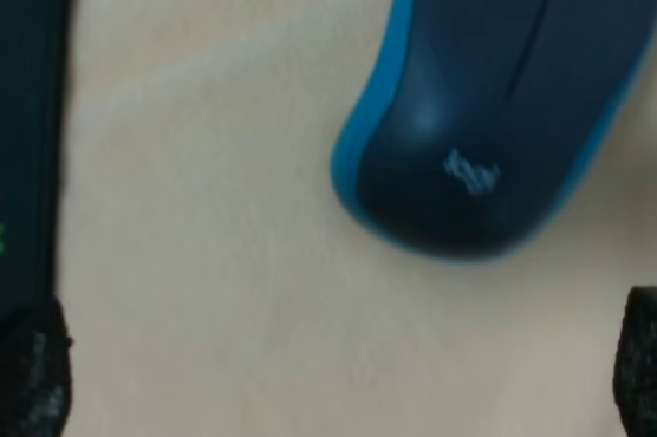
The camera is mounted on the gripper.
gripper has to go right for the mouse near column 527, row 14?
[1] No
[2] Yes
2
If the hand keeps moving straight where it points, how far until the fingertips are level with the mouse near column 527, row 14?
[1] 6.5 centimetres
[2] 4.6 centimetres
2
